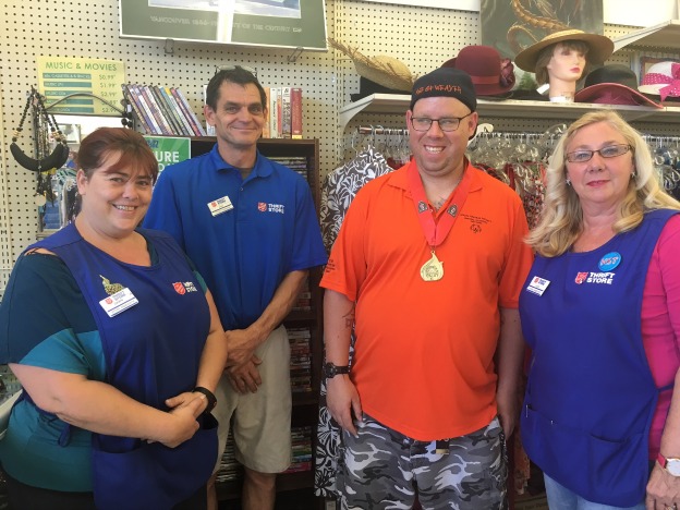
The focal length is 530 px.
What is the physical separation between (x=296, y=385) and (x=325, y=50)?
1798 millimetres

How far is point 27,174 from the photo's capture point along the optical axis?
2.59m

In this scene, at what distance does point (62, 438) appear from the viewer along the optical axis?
4.41 ft

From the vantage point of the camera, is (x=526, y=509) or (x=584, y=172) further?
(x=526, y=509)

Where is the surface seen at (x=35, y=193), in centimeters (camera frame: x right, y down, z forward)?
(-149, -30, 257)

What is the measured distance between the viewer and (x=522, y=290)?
5.65 feet

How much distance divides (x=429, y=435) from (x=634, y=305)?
0.73 meters

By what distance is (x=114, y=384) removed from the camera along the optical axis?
136cm

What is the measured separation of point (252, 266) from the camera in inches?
82.6

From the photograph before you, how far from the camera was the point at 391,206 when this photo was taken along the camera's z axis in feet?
5.94

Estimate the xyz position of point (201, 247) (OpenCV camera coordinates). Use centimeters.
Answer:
(-54, -3, 205)

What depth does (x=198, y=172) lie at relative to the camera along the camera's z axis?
210 centimetres

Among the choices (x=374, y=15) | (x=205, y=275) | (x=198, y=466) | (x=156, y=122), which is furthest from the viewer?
(x=374, y=15)

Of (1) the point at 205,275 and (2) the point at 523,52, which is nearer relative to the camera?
(1) the point at 205,275

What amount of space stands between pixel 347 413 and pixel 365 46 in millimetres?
2136

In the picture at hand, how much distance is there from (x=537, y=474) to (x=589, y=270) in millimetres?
1450

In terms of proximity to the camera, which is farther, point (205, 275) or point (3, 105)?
point (3, 105)

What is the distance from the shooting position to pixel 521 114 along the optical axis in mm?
3135

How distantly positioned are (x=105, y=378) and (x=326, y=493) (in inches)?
59.0

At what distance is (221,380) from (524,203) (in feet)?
5.31

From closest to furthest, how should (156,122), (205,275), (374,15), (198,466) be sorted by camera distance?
(198,466) < (205,275) < (156,122) < (374,15)

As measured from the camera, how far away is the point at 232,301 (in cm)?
208

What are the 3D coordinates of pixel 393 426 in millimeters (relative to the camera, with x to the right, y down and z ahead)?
(178, 566, 1739)
